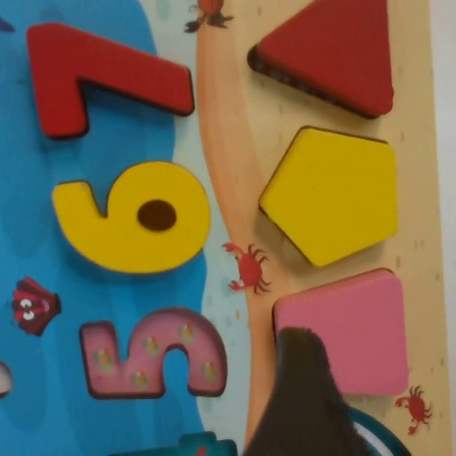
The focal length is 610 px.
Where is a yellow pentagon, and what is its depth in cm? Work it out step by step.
Position in the image: (332, 193)
Endpoints: (317, 267), (344, 134)
Size in the image = √((344 − 317)² + (267 − 134)²) = 136 px
Physical size ≈ 3.4 cm
Distance from the camera = focal length × physical size / size in the image = 610 × 3.4 / 136 = 15.2 cm
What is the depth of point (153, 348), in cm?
16.9
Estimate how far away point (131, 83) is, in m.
0.15
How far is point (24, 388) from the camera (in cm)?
17.0
